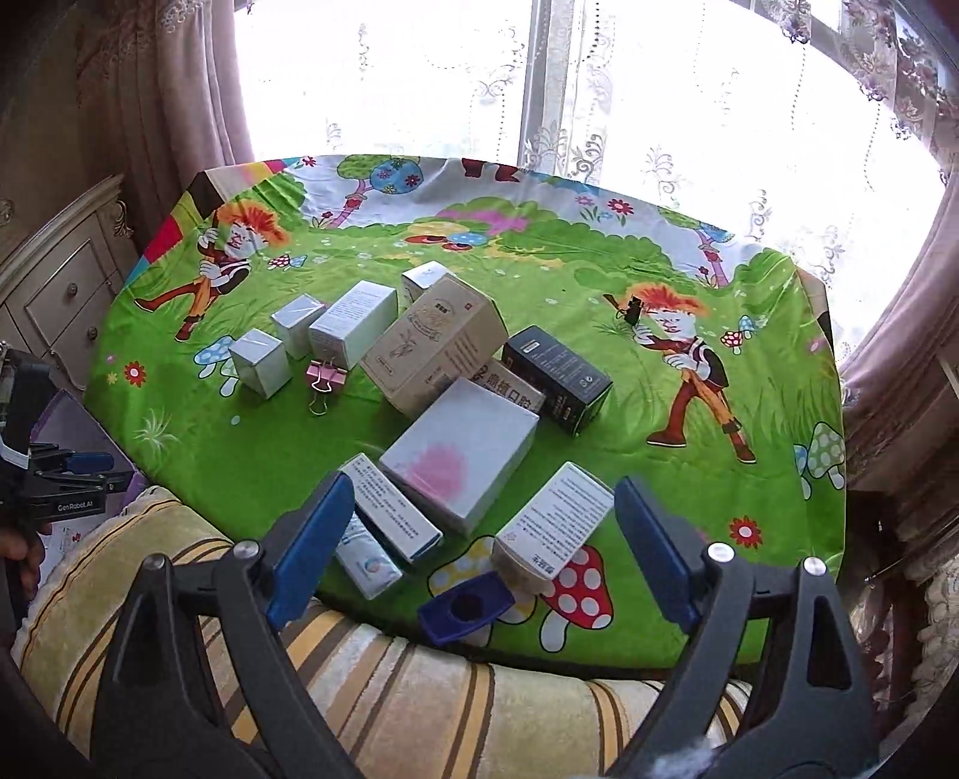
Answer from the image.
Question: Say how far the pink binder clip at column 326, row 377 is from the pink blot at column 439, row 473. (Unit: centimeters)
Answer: 12.8

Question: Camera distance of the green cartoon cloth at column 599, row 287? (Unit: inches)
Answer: 16.9

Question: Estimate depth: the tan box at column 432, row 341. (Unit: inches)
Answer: 9.6

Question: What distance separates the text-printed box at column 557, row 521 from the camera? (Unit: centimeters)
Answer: 18.8

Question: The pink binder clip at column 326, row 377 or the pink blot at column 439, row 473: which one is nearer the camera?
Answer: pink blot

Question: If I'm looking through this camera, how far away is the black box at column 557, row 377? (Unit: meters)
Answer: 0.264

